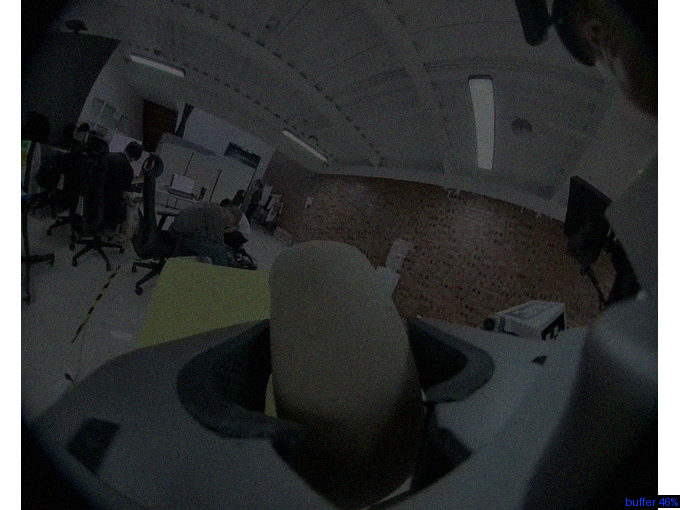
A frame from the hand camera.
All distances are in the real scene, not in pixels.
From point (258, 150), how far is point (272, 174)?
Straight line: 1.38 m.

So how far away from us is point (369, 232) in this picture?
I'd say 3.01 m.

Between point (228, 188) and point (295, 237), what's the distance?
Roughly 2.41 m.

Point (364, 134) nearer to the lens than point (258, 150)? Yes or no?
Yes.

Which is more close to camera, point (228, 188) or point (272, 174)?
That would be point (228, 188).

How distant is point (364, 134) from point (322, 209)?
About 2.08 m.

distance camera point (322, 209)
Maybe 4.03 m.

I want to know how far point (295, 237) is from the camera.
4.60 m or so.

